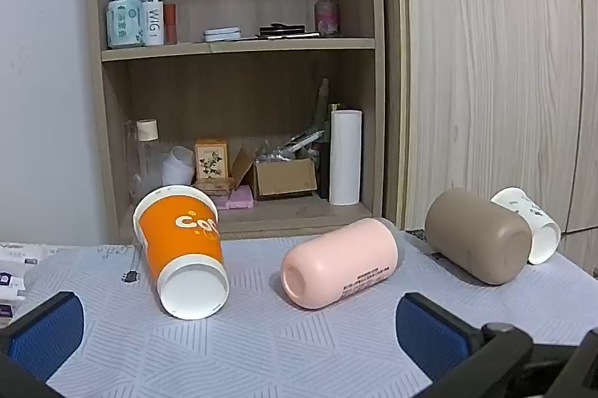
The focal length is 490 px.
Which of the pink cup at pixel (340, 264) or the orange paper cup at pixel (186, 251) would a right-to-left scan of the image pass over first? the pink cup
If the image were flipped left-to-right, on which side of the pink cup at pixel (340, 264) would the taupe cup at pixel (478, 235) be, right or left? left
After the wrist spins the camera 360 degrees about its viewing axis, where does the taupe cup at pixel (478, 235) appear, left or right? right
